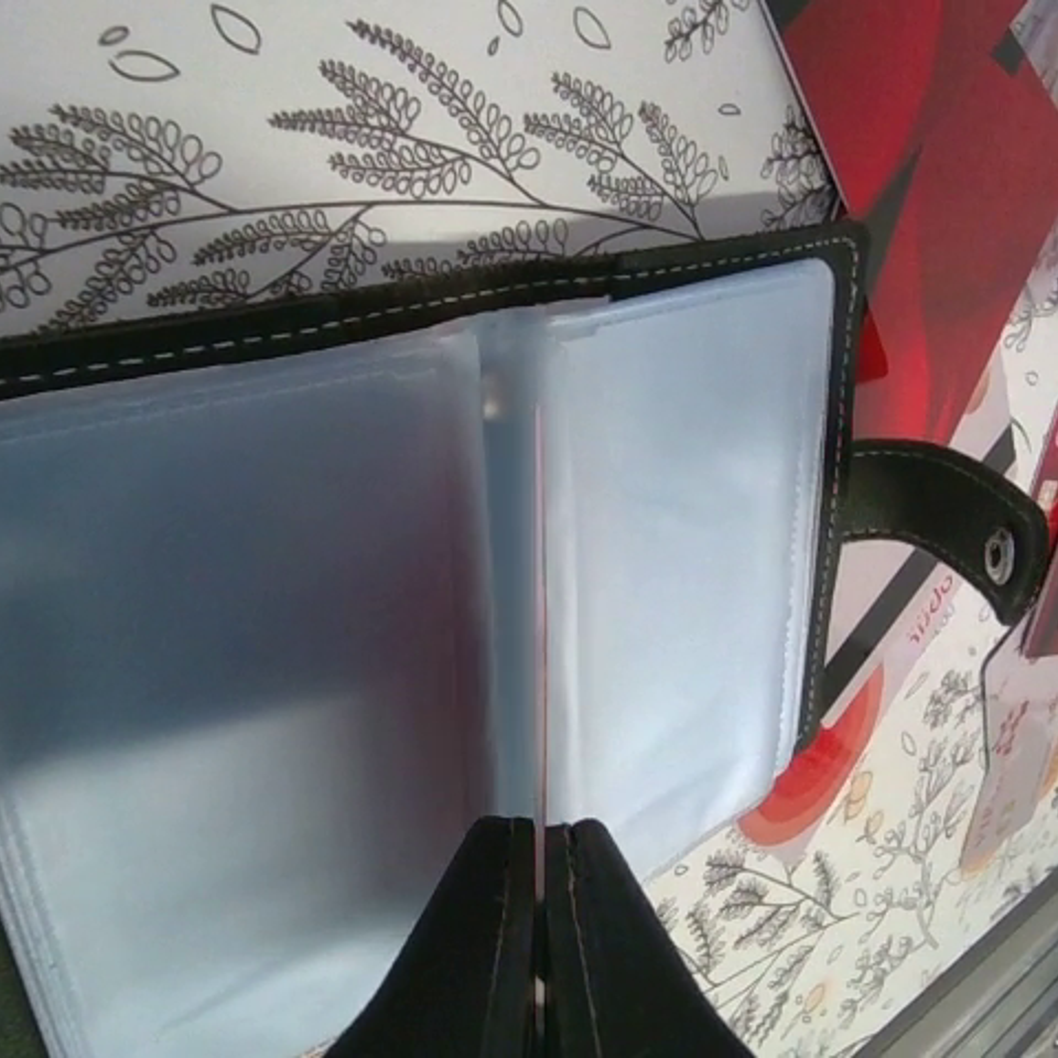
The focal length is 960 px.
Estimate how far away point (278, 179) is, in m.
0.101
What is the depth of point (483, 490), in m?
0.119
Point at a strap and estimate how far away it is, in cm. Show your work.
Location: (926, 497)
Edge pixels: (851, 470), (1043, 569)
Size in pixels = sqrt((1043 - 851)^2 + (569 - 470)^2) = 216 px
True size ≈ 3.6 cm
Depth = focal length * true size / size in pixels = 960 * 3.6 / 216 = 16.0 cm
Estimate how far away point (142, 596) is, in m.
0.095
